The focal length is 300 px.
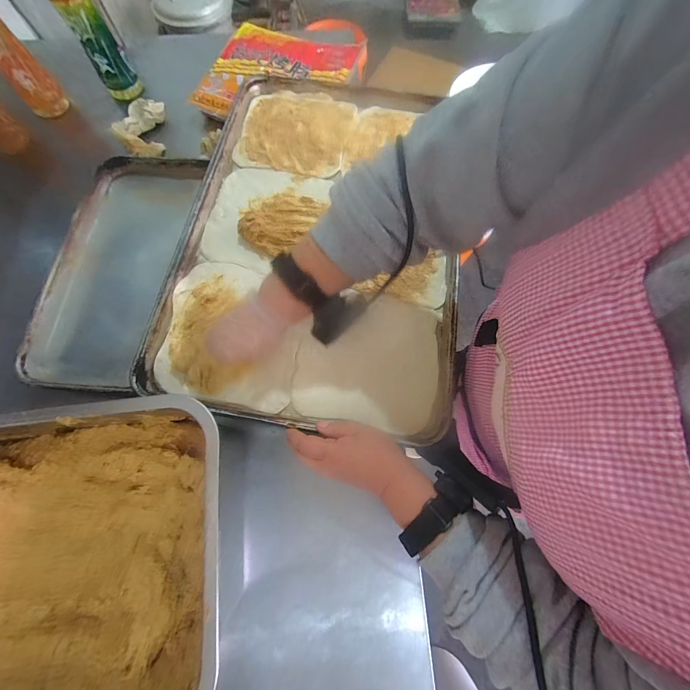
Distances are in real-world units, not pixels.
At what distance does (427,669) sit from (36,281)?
92.1cm

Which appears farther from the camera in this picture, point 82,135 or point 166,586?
point 82,135

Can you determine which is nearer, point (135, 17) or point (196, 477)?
point (196, 477)

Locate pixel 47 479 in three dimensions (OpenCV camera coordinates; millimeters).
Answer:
(-316, 143, 317)

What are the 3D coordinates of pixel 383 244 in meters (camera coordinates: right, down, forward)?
(0.036, -0.094, 0.281)

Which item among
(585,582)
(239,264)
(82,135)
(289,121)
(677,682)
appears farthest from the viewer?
(82,135)

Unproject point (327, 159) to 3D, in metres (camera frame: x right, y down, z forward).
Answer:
(-0.030, -0.325, 0.523)

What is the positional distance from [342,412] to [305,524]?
15.9cm

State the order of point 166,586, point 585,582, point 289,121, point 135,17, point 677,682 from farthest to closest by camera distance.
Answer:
point 135,17 > point 289,121 > point 166,586 > point 585,582 > point 677,682

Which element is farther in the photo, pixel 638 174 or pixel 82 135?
pixel 82 135

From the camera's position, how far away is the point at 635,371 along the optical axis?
0.505ft

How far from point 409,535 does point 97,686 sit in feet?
0.973

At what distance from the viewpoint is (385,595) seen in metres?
0.370

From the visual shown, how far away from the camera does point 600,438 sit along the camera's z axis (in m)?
0.166

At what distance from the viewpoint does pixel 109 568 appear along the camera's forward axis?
308 mm

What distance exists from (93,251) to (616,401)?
2.138 feet

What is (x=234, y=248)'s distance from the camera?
45.5 centimetres

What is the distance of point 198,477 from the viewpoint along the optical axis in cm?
31.9

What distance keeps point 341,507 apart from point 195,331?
314 millimetres

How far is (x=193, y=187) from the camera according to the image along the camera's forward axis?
534 mm

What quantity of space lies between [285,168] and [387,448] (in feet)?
1.564

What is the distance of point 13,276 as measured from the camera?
1.908 ft

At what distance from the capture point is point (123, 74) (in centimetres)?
59.1
